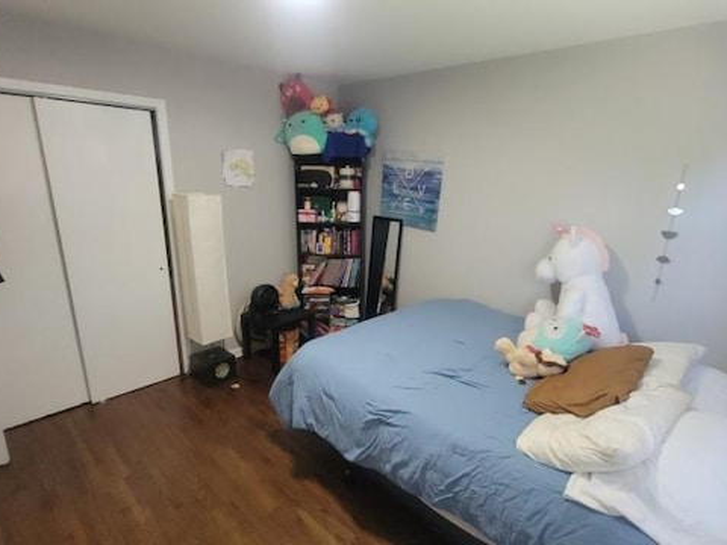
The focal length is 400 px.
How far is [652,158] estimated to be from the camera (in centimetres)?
194

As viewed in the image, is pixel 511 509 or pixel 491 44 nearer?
pixel 511 509

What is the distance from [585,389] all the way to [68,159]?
115 inches

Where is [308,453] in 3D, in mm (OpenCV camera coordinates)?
(-302, 1019, 2278)

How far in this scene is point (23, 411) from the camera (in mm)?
2522

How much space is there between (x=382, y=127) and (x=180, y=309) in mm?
2101

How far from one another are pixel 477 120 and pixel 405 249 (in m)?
1.13

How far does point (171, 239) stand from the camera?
2902 mm

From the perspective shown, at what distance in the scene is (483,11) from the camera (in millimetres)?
1738

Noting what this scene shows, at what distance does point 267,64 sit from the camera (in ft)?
9.52

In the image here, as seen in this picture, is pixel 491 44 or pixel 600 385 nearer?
pixel 600 385

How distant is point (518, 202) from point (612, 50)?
921mm

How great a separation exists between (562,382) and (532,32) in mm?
1701

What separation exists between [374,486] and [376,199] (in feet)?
7.29

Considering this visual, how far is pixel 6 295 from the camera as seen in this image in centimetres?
236

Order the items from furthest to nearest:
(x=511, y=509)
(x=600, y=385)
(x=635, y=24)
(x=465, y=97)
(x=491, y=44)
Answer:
1. (x=465, y=97)
2. (x=491, y=44)
3. (x=635, y=24)
4. (x=600, y=385)
5. (x=511, y=509)

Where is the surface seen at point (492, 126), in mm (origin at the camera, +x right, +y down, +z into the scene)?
(860, -961, 2576)

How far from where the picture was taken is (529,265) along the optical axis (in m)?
2.52

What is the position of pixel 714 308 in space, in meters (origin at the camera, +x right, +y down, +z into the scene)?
(1.70, 0.17, 1.82)

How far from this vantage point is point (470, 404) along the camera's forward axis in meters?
1.64

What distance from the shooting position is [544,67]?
89.5 inches

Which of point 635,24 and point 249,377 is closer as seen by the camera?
point 635,24

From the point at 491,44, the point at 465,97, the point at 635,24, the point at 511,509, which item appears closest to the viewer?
the point at 511,509
